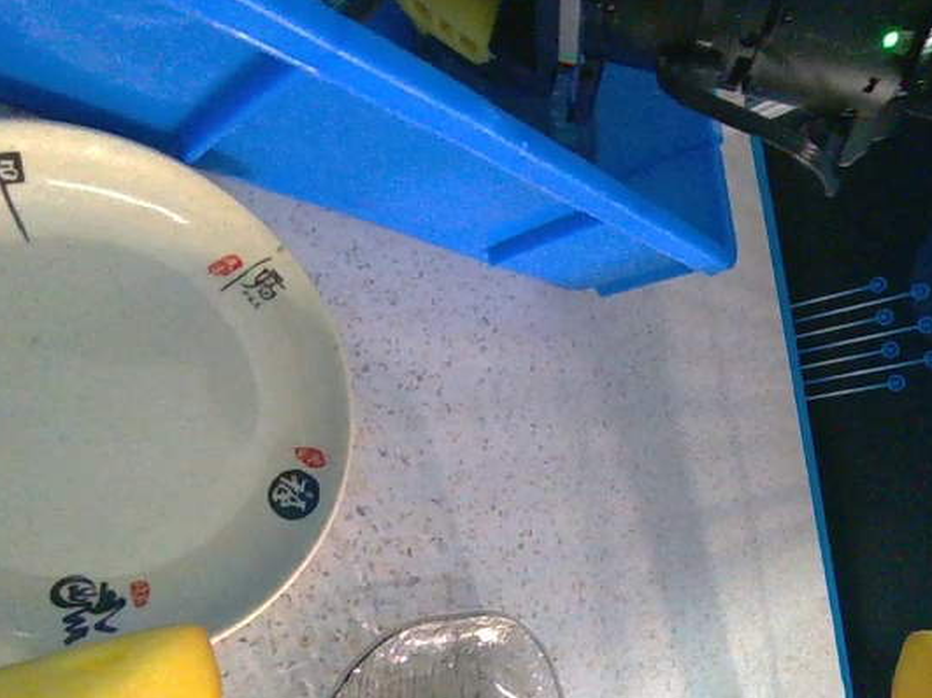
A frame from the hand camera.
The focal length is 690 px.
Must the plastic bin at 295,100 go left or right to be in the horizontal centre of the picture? right
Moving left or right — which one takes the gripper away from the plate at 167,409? right
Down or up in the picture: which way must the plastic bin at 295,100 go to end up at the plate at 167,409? down
